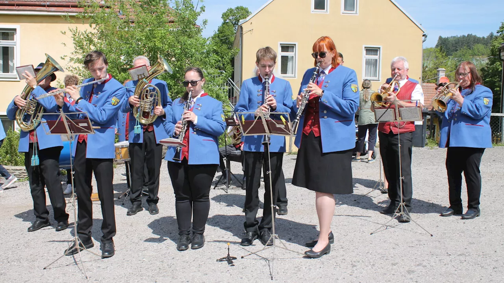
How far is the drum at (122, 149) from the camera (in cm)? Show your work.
Edges: (122, 141), (122, 161)
Actual size ≈ 32.5 cm
Size in the image = 161 - 141 = 20 px
Focal length ≈ 440 px
Depth = focal length * actual size / size in the image = 440 * 32.5 / 20 = 715.0 cm
